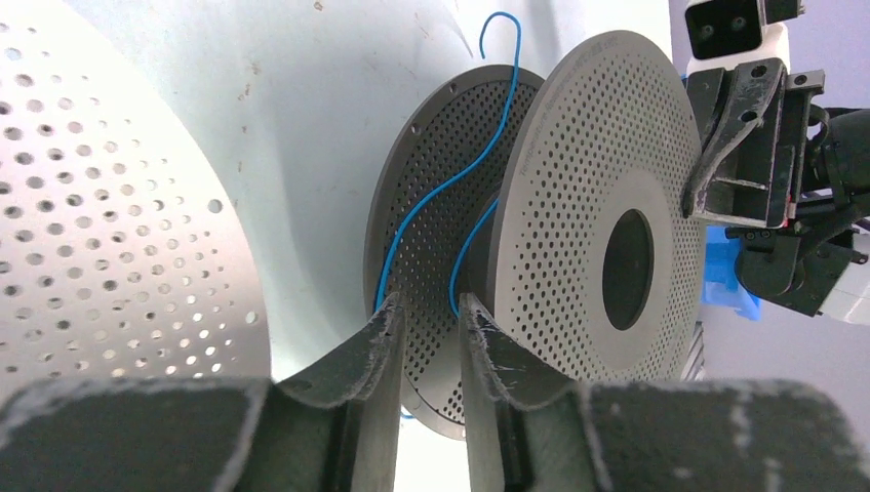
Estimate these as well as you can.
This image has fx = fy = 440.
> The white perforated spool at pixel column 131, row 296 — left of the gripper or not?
Yes
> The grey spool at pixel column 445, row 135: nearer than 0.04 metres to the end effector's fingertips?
No
